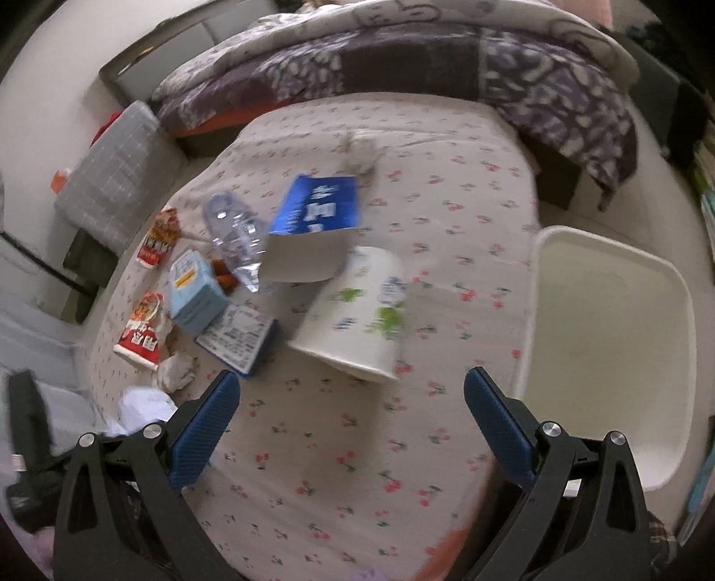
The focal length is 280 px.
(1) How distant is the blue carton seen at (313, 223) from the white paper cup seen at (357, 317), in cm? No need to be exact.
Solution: 7 cm
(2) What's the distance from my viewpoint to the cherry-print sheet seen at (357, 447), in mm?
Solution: 177 mm
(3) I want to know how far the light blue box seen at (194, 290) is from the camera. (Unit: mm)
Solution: 221 mm
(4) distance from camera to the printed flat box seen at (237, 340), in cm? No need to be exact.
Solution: 22 cm
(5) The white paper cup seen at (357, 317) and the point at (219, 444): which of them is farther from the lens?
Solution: the point at (219, 444)
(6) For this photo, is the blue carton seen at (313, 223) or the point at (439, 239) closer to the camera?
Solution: the blue carton seen at (313, 223)
